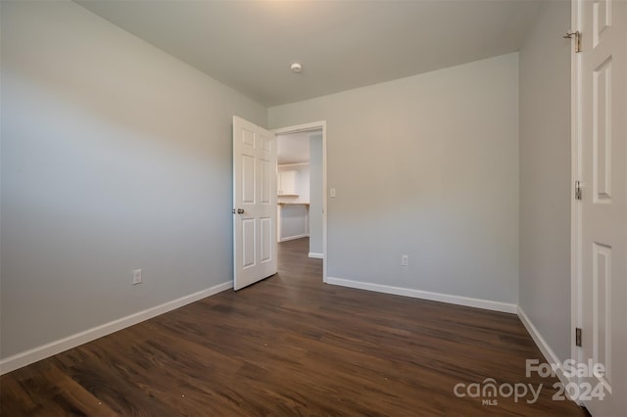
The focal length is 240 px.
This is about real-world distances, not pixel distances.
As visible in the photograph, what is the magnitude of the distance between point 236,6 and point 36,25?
1234mm

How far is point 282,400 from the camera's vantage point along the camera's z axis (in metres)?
1.20

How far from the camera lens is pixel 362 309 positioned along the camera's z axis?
2.26 meters

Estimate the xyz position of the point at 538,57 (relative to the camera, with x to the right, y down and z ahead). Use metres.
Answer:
(1.58, -1.07, 1.67)

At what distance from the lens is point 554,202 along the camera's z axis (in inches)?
56.2

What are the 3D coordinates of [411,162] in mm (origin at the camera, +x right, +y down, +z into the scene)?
(1056, -499, 2549)

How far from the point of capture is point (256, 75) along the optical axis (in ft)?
8.43

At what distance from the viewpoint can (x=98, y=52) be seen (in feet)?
5.76

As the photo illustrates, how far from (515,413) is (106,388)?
2.08m

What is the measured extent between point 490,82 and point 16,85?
3541 millimetres

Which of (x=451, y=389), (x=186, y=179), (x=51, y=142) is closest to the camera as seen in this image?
(x=451, y=389)

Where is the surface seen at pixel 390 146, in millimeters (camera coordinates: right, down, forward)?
(860, -695, 2656)

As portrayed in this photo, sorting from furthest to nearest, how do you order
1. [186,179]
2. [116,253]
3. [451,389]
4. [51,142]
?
[186,179]
[116,253]
[51,142]
[451,389]

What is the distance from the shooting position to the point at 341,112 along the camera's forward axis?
9.58 feet

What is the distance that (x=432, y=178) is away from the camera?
2.46 metres

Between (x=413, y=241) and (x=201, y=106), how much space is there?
2.68m

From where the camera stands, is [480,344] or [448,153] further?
[448,153]

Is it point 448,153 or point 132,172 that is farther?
point 448,153

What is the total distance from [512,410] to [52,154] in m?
2.98

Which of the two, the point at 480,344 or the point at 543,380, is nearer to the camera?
the point at 543,380

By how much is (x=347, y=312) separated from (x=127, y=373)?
162 cm

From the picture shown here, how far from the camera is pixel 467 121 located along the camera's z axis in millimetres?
2307

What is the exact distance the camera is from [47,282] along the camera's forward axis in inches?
60.6
